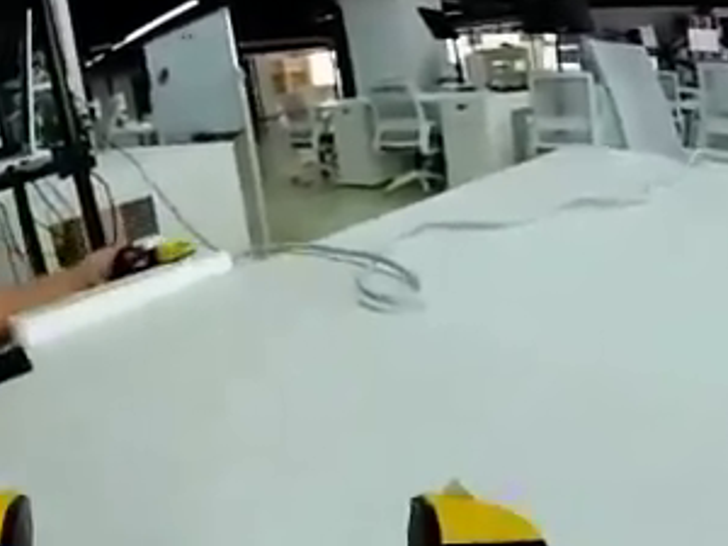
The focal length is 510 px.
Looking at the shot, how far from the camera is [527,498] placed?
194 millimetres

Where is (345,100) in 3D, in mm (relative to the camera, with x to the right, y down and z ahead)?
(-106, -1444, 4168)

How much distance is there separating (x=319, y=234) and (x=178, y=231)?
144.9 cm

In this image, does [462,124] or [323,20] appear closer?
[462,124]

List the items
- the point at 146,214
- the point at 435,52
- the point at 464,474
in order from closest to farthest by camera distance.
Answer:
the point at 464,474
the point at 146,214
the point at 435,52

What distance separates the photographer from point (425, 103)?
3.75 metres

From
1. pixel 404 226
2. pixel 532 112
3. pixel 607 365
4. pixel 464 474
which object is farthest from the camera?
pixel 532 112

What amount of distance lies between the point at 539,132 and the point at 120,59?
3995 mm

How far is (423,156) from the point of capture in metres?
4.00

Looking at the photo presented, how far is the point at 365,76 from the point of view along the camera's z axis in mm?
5417

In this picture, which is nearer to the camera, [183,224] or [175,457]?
[175,457]

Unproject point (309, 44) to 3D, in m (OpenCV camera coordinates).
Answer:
(-0.472, -2.403, 5.030)

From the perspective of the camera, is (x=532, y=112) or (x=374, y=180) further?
(x=374, y=180)

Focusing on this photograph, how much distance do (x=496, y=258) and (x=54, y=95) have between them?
82.8cm

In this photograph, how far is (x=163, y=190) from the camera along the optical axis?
1811 millimetres

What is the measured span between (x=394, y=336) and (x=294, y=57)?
518.6 centimetres

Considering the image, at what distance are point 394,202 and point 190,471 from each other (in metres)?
3.66

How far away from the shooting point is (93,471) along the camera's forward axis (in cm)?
21.3

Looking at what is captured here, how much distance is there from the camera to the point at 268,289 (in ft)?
1.42

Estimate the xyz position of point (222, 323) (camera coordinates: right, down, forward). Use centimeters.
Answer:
(-10.6, 3.9, 37.3)

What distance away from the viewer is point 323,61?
5.14 meters

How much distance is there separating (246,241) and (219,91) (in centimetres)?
75.9

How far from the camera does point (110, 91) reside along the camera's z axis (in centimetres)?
445.9
